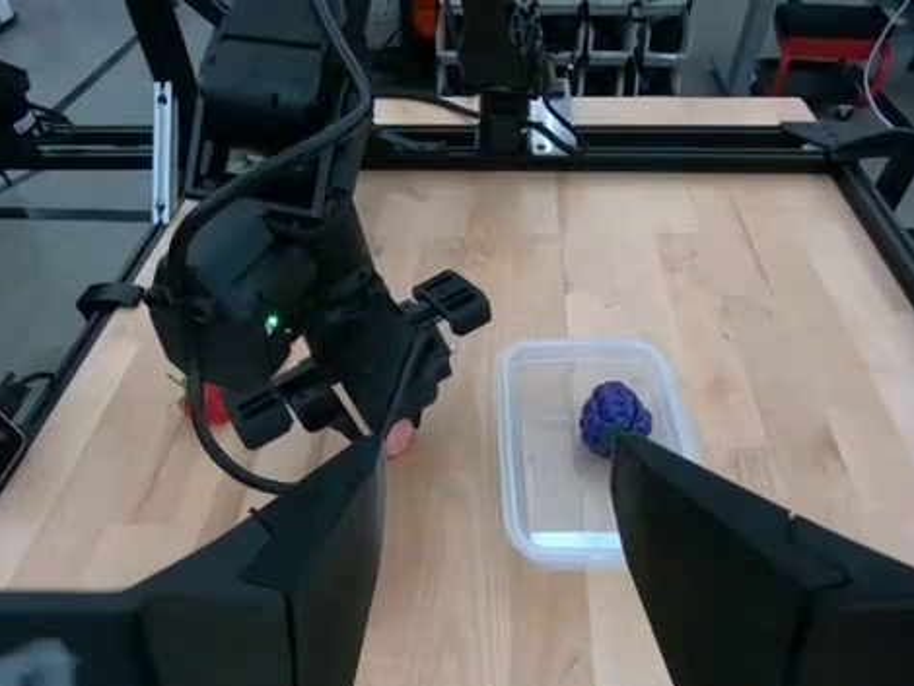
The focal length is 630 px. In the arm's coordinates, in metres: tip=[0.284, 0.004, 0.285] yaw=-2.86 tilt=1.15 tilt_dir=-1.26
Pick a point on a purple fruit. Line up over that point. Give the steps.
Purple fruit: pixel (617, 416)
Going straight down, the gripper lands: below the picture
Offset right in the picture: about 0.096 m
Offset up in the picture: about 0.207 m
Picture right, in the arm's axes = (cos(yaw), sin(yaw)) = (cos(-2.86), sin(-2.86)) = (-0.961, -0.278)
Picture up, in the arm's axes = (-sin(yaw), cos(yaw)) = (0.278, -0.961)
Move = offset right * picture right + offset up * picture up = 0.096 * (-0.961, -0.278) + 0.207 * (0.278, -0.961) = (-0.035, -0.226) m
New position = tip + move = (0.284, 0.004) + (-0.035, -0.226) = (0.249, -0.222) m
Distance to move = sqrt((-0.035)^2 + (-0.226)^2) = 0.229 m
Already lined up (within 0.02 m)? 0.229 >= 0.02, so no
